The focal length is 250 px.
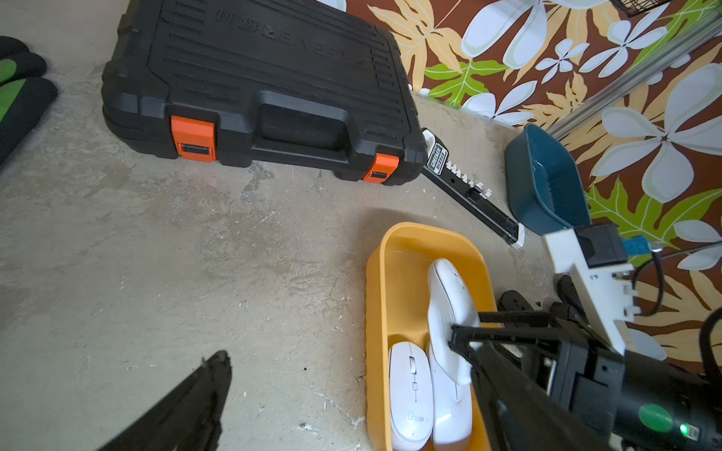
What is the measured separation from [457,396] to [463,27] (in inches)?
22.57

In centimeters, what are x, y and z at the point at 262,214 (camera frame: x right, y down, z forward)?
(-11.7, -0.8, 30.9)

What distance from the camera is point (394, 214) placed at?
0.396 m

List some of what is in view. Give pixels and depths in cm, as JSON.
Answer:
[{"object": "yellow box", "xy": [376, 320], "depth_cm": 26.4}]

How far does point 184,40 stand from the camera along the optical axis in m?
0.266

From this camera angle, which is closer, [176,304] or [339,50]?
[176,304]

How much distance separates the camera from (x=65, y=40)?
0.962 ft

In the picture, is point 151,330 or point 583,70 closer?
point 151,330

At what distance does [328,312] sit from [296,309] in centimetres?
3.7

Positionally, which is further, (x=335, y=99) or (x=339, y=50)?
(x=339, y=50)

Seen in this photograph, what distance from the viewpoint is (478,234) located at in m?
0.459

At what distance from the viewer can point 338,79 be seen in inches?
13.53

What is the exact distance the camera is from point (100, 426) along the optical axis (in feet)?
0.634

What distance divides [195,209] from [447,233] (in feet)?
0.995

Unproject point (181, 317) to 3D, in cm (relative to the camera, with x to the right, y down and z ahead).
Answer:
(-16.8, 8.5, 23.9)

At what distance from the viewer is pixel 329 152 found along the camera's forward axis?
0.323 m

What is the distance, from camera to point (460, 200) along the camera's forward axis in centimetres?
46.2

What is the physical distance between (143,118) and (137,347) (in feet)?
0.624
